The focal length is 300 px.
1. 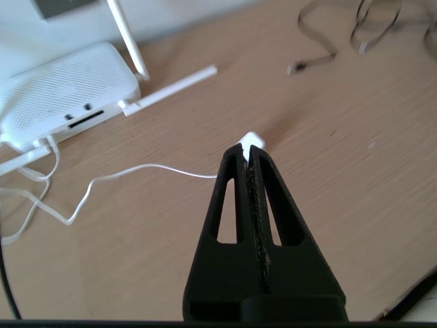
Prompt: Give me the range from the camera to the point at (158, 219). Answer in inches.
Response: 15.5 inches

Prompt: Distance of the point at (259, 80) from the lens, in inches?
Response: 20.5 inches

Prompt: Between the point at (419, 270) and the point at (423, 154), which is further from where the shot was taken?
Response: the point at (423, 154)

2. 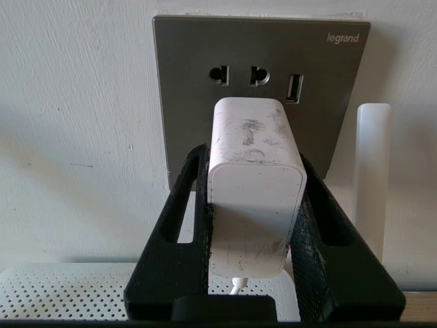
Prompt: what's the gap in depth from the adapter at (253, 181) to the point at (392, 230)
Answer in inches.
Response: 4.4 inches

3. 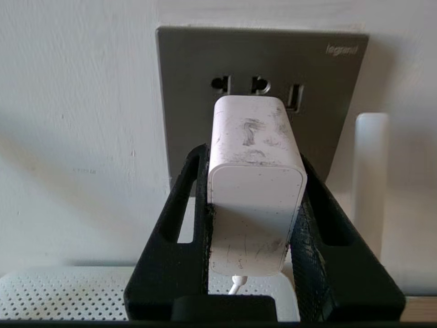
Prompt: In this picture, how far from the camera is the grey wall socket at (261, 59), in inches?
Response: 5.1 inches

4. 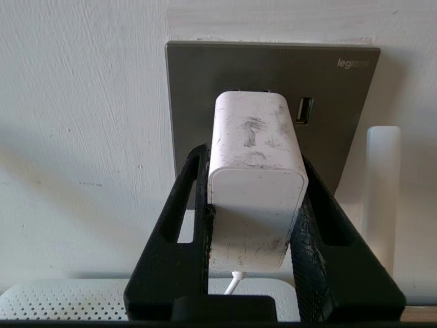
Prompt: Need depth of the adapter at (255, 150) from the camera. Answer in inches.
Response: 3.8 inches

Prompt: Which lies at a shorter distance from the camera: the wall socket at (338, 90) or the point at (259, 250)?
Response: the point at (259, 250)

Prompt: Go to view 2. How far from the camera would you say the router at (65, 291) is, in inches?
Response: 7.6 inches

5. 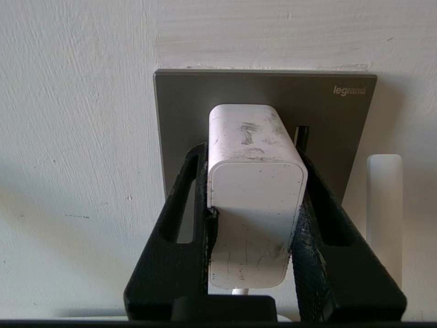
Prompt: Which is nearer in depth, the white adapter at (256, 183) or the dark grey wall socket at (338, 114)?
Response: the white adapter

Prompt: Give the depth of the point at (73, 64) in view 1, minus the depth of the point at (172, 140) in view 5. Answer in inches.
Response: 13.3 inches

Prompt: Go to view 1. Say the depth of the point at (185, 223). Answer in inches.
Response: 15.4 inches

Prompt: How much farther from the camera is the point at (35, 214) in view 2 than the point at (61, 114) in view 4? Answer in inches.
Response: 1.8 inches

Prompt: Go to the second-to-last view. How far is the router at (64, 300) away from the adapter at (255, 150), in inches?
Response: 7.1 inches

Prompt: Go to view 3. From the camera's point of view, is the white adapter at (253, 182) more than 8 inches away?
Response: nope

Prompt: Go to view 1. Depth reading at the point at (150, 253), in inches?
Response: 14.6 inches

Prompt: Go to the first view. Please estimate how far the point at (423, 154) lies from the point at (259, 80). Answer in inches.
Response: 11.3 inches

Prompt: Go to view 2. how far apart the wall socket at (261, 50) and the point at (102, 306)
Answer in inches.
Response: 6.8 inches

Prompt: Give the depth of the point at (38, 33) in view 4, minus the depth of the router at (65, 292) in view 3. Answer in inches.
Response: -2.6 inches

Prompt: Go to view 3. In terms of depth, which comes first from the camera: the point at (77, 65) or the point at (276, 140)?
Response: the point at (276, 140)

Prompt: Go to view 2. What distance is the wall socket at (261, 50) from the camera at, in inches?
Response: 5.0 inches

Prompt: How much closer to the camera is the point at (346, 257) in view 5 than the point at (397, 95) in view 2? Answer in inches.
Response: 2.9 inches

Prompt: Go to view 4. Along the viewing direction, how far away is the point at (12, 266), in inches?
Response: 8.4 inches

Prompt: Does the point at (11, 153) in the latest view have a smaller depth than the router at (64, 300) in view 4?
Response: yep

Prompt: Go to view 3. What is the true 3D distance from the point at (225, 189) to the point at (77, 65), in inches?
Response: 3.9 inches

